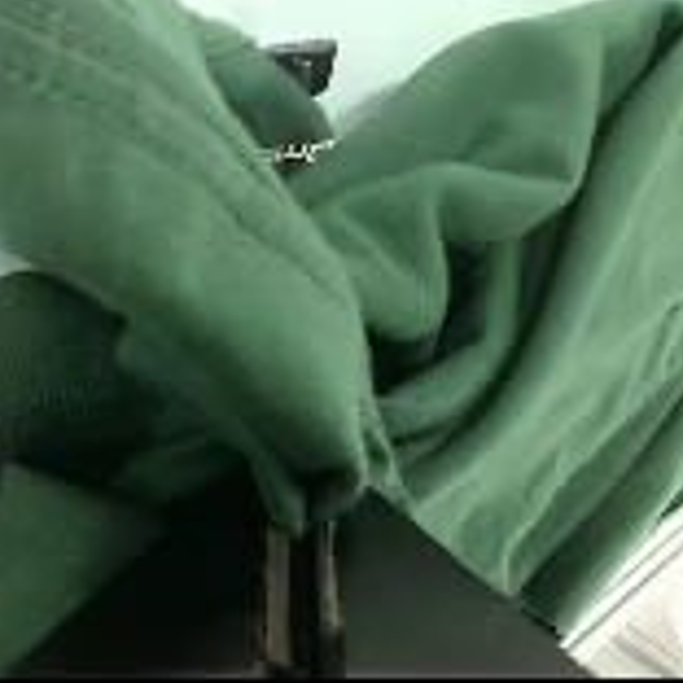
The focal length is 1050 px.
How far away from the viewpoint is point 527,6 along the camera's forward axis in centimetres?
24.6

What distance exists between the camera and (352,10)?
208mm

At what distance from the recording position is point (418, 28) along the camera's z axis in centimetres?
22.3

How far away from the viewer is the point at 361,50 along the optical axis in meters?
0.21

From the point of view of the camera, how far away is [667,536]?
1.544ft

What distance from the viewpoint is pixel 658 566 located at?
1.578 ft

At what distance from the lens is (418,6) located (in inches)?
8.68

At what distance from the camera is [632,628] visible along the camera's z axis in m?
0.49
